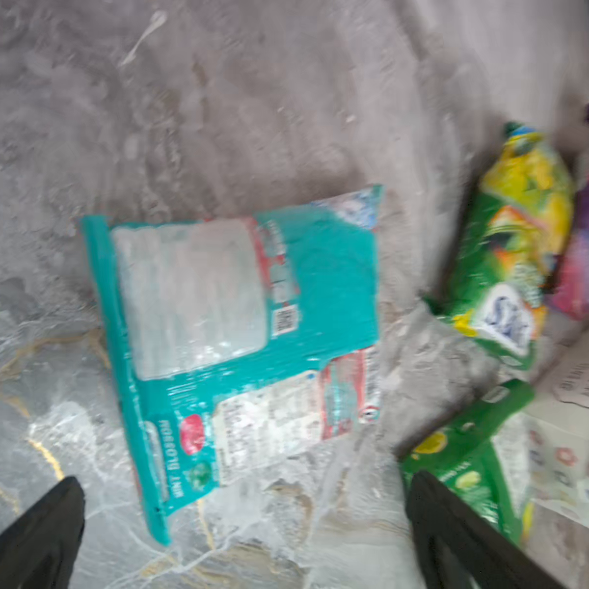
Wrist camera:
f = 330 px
[request] Along the camera's left-right direction, which way would the green snack pouch at x=517, y=227 have to move to get closer to the teal pouch at x=239, y=303: right or left?
[reply] left
[request] To move the green snack pouch at x=517, y=227 farther from the middle of the picture, which way would it have to go, right or left?
[reply] right
